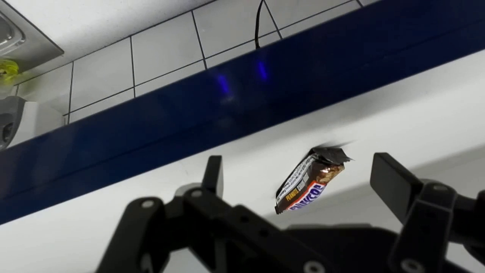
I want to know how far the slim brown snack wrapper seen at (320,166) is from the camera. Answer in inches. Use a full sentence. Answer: The slim brown snack wrapper seen at (320,166) has a depth from the camera of 9.4 in.
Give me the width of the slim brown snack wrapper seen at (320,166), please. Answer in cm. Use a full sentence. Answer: From the image, the width of the slim brown snack wrapper seen at (320,166) is estimated at 3.4 cm.
